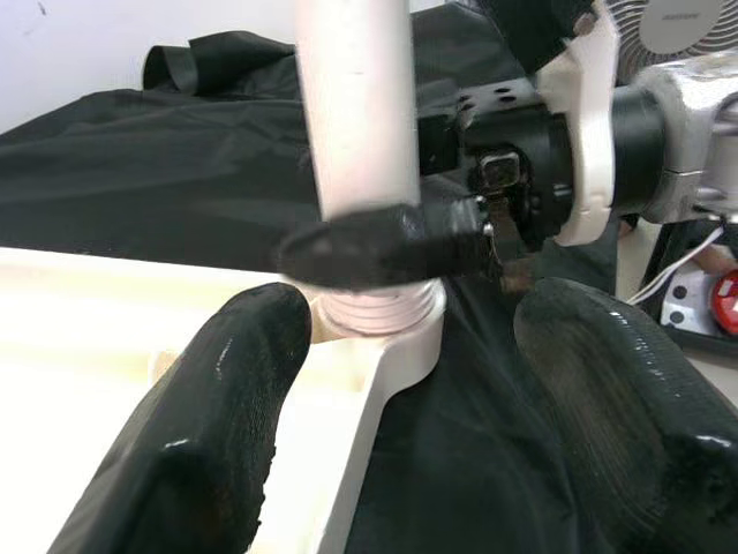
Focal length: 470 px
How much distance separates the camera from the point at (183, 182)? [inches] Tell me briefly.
It's roughly 14.5 inches from the lens.
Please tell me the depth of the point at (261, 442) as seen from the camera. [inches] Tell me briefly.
2.7 inches or so.
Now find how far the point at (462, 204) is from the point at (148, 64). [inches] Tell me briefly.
About 23.4 inches, straight-line.
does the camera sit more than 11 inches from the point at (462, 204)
No
